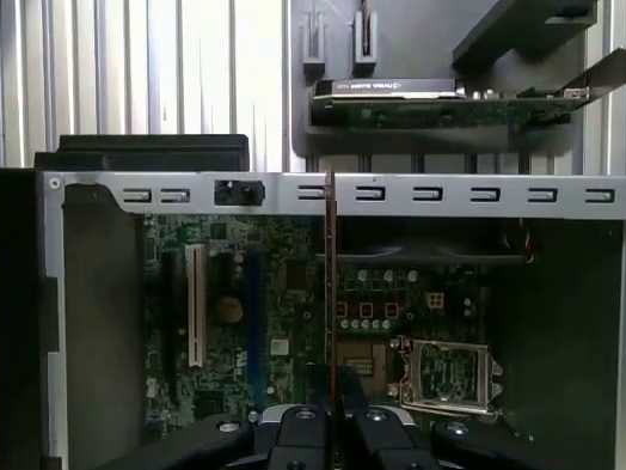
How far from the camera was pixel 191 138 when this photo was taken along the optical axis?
21.5 cm

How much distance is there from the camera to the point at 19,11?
0.34 m

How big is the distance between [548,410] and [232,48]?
312 mm

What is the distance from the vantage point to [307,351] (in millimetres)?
347

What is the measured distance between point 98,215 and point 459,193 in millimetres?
209

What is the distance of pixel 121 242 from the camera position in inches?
12.34

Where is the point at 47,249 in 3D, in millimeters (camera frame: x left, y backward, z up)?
(109, -188, -6)

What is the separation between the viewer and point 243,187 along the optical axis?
0.18 m

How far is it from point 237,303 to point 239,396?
71 millimetres

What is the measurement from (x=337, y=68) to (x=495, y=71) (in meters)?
0.11

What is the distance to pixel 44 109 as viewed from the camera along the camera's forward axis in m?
0.34

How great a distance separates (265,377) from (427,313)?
12.7 centimetres

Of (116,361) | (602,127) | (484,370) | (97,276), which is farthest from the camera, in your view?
(602,127)

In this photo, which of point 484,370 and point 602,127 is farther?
point 602,127

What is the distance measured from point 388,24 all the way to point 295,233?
0.541ft

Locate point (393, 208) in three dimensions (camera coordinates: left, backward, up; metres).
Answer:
(-0.031, -0.183, 0.010)

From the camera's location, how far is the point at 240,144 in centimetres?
21.6

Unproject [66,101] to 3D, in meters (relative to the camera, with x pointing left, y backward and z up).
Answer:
(0.185, -0.345, 0.100)

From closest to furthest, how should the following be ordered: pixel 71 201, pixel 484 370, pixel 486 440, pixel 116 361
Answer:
pixel 486 440 < pixel 71 201 < pixel 116 361 < pixel 484 370

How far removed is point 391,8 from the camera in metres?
0.34

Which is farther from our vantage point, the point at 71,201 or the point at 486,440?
the point at 71,201

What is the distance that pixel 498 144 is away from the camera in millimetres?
351

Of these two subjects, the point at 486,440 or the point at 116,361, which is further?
the point at 116,361
